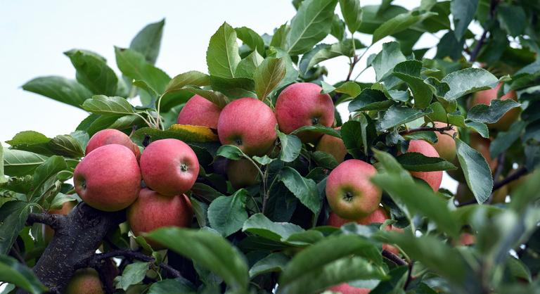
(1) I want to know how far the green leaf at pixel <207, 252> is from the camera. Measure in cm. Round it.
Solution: 80 centimetres, roughly.
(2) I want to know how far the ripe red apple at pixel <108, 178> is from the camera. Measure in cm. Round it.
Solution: 110 centimetres, roughly.
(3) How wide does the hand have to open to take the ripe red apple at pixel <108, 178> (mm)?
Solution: It's about 74 millimetres across.
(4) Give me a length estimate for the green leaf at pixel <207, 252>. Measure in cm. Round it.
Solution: Around 8 centimetres long.
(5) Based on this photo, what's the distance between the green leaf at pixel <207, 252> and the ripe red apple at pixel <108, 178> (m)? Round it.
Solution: Approximately 0.33 metres.
